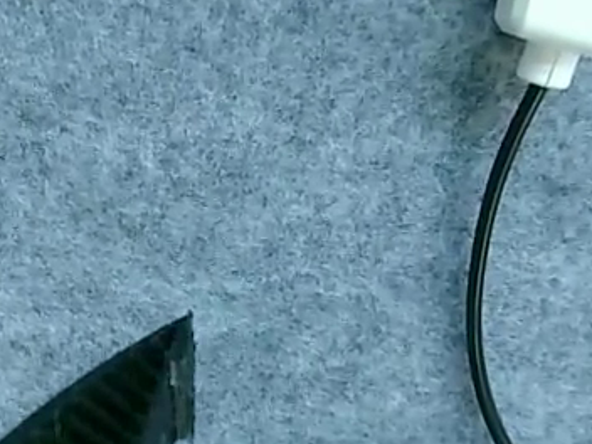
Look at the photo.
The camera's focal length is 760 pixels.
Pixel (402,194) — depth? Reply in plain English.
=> Looking through the camera, pixel (402,194) is about 0.170m away.
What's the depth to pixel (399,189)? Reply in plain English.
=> Pixel (399,189) appears at a camera distance of 0.170m.
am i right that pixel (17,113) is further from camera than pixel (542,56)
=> yes
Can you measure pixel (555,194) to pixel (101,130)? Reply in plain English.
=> Taking depth into account, pixel (555,194) and pixel (101,130) are 0.100m apart.
